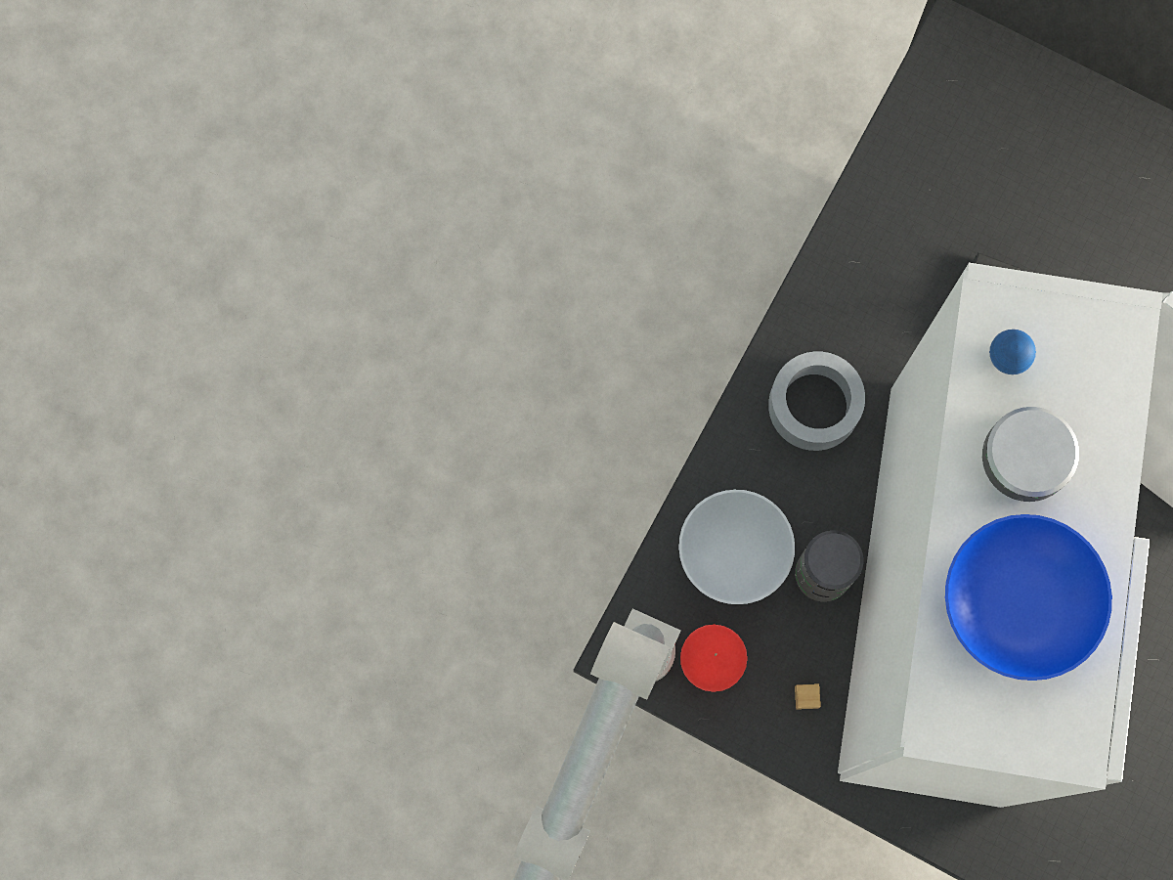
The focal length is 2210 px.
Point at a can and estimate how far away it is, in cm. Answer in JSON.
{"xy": [1030, 454], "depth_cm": 203.4}
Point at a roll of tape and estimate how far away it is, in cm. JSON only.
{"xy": [831, 371], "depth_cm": 258.3}
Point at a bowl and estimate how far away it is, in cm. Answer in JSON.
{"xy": [736, 547], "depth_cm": 257.3}
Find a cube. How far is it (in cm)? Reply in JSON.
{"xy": [807, 696], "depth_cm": 251.7}
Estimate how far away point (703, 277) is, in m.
3.547
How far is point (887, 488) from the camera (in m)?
2.482
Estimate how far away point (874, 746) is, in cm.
221.5
